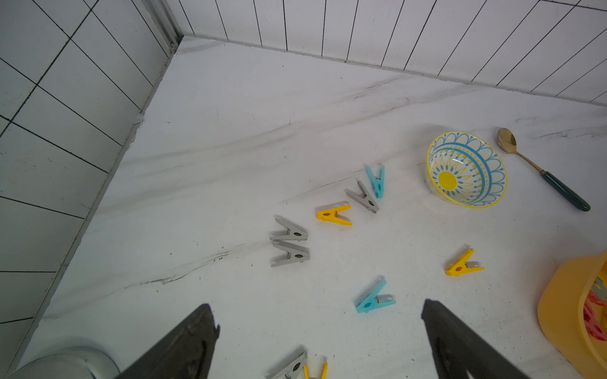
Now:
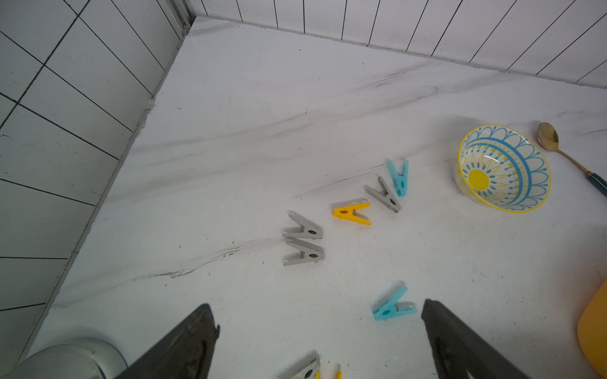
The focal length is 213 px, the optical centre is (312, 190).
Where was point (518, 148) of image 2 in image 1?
[479, 151]
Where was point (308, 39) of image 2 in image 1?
[291, 56]
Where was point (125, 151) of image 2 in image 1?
[115, 164]
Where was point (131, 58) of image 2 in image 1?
[121, 75]
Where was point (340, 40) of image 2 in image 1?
[320, 57]
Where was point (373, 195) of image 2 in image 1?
[353, 197]
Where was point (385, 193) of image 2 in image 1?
[364, 196]
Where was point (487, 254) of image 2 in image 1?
[457, 247]
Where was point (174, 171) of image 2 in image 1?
[164, 182]
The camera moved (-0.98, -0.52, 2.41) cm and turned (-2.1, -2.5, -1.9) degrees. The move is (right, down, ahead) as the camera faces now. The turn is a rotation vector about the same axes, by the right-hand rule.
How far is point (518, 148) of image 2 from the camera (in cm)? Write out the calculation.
Match in image 1: (479, 151)
Lens distortion: small
Corrected for the turn = (479, 151) rotated by (2.1, 2.5, 1.9) degrees = (497, 147)
Parallax in x = 497 - 518 = -21 px
Pixels from centre = 497 - 312 = 185 px
Depth = (focal length * move right - pixels from centre * move ahead) / parallax = (213 * (-0.98) - 185 * 2.41) / (-21) = (-208.74 - 445.85) / (-21) = -654.59 / (-21) = 31.2 cm
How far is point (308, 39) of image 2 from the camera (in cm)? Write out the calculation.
Match in image 1: (291, 56)
Lens distortion: small, but non-square pixels can throw off triangulation
Estimated depth: about 41.7 cm
